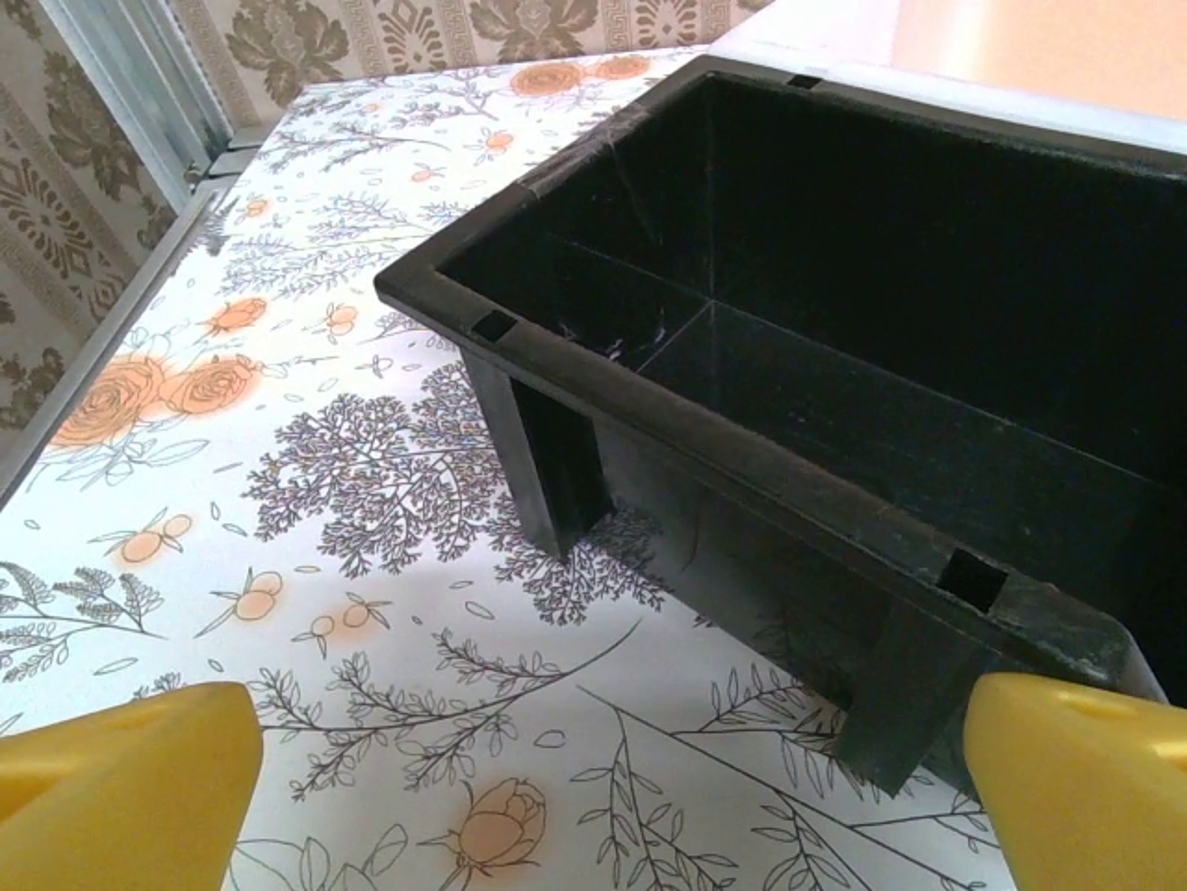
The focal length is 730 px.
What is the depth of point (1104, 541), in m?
0.176
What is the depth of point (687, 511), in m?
0.146
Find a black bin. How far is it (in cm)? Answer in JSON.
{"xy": [855, 335], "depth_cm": 21.7}
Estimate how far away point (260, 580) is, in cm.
20.1
